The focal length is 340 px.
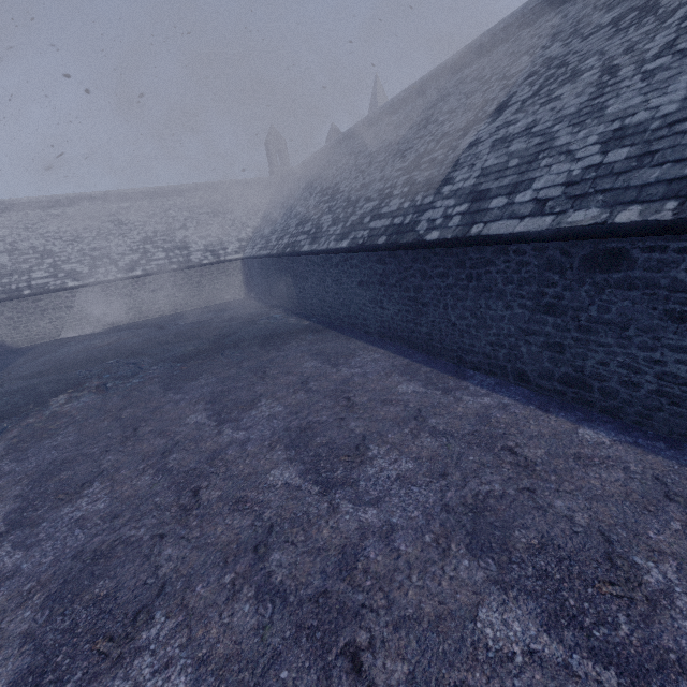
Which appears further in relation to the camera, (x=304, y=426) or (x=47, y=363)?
(x=47, y=363)

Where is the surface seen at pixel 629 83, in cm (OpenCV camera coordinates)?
(461, -420, 554)

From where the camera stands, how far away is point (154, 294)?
22.8 metres

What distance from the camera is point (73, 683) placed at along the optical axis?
9.87 feet

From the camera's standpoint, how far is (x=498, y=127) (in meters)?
7.87

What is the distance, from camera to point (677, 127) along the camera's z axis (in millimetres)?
4516

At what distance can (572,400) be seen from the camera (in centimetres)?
581

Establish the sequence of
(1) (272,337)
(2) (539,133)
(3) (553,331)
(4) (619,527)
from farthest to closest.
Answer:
(1) (272,337) → (2) (539,133) → (3) (553,331) → (4) (619,527)

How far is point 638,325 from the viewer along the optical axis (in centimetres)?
468

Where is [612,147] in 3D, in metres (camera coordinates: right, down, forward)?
(4.02, -2.93, 5.14)

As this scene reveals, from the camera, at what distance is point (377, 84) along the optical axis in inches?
1583

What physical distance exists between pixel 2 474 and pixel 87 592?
457 centimetres

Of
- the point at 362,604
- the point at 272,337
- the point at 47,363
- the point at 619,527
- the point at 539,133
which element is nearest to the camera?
the point at 362,604

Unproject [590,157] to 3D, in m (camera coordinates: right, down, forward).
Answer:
(3.86, -2.90, 5.36)

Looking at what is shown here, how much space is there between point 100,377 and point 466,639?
13.0m

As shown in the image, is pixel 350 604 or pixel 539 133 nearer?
pixel 350 604

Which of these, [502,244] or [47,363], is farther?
[47,363]

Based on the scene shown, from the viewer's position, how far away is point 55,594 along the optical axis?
3.89 m

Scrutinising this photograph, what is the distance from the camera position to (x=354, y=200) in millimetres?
12945

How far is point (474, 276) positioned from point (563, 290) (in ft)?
5.77

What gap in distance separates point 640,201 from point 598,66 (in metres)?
4.00

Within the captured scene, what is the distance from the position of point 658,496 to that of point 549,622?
216 centimetres

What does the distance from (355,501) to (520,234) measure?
484 cm
